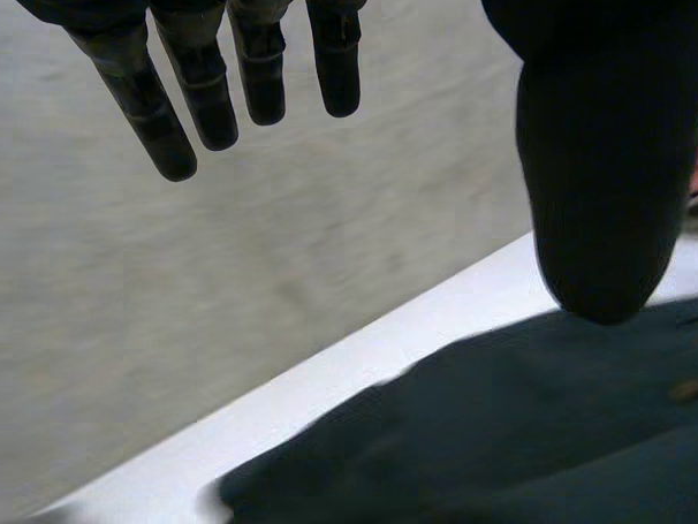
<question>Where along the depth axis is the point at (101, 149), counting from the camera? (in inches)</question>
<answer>About 23.0 in.</answer>
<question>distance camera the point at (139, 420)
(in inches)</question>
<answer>23.8 in from the camera.</answer>
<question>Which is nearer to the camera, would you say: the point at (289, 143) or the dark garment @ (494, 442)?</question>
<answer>Closer: the dark garment @ (494, 442)</answer>
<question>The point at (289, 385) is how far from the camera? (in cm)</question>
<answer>Its depth is about 62.1 cm.</answer>
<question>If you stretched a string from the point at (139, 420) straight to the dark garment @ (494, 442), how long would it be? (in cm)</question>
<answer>Best guess: 48.4 cm.</answer>
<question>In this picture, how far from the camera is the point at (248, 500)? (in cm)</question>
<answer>36.7 cm or so.</answer>
